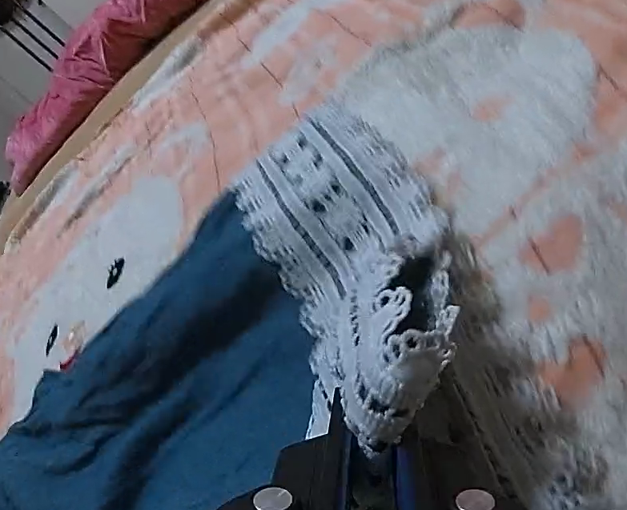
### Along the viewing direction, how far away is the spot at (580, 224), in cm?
Its depth is about 14.5cm.

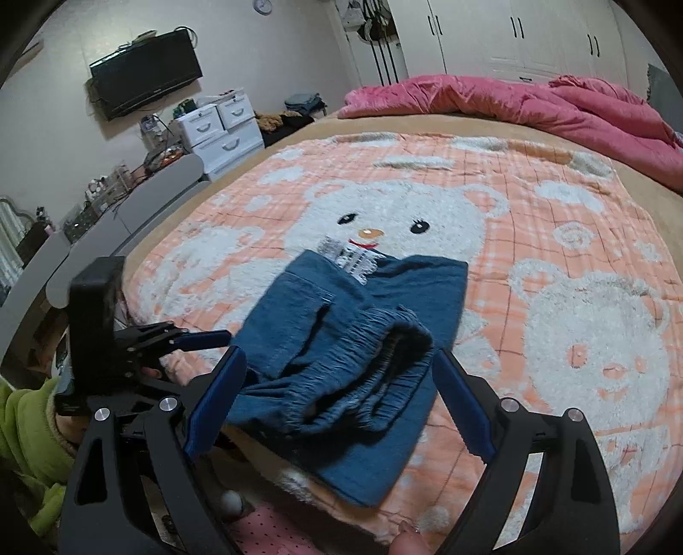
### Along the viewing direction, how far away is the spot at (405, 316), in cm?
Its depth is about 17.9cm.

